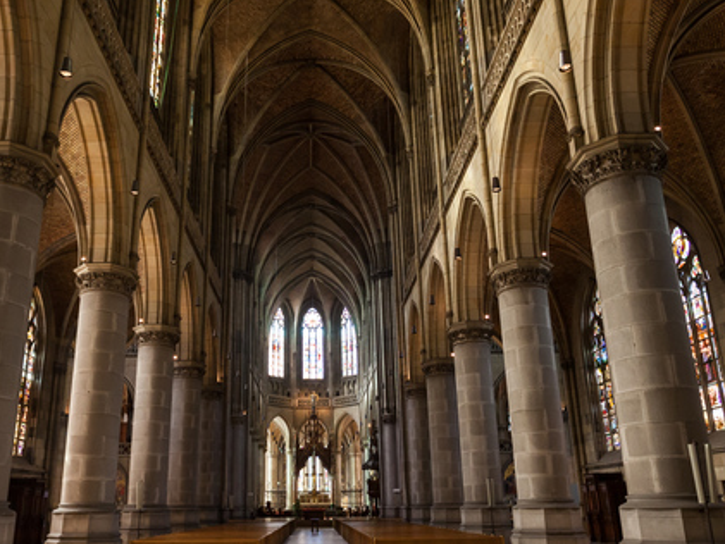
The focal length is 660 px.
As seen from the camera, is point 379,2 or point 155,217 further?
point 379,2

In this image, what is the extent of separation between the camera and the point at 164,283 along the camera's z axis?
16.4 metres

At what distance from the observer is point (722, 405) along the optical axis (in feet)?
52.7

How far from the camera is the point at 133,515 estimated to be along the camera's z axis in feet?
49.9

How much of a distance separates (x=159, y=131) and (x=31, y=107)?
7803mm

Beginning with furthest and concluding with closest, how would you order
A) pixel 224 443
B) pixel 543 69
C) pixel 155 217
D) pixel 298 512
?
pixel 298 512
pixel 224 443
pixel 155 217
pixel 543 69

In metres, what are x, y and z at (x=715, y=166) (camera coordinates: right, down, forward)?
(7.80, -2.32, 15.49)

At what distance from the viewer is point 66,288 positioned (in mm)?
23798

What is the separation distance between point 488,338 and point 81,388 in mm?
10002

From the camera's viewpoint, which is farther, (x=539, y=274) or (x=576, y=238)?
(x=576, y=238)

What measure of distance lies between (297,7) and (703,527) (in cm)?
2237

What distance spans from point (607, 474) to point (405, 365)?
338 inches

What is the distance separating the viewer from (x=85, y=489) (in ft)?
35.8

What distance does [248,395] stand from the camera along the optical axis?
33.3m

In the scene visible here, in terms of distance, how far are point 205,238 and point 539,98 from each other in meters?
13.5

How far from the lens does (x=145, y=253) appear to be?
16.1m

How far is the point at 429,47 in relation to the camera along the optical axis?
20672 mm

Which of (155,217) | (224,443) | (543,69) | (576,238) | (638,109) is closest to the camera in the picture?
(638,109)

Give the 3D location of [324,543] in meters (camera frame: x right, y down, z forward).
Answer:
(-1.28, 8.89, 21.00)

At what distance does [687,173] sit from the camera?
52.2 feet

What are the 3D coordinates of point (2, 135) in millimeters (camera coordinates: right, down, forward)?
(-4627, -1748, 8190)

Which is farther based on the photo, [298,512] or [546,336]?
[298,512]

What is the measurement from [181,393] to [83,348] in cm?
826
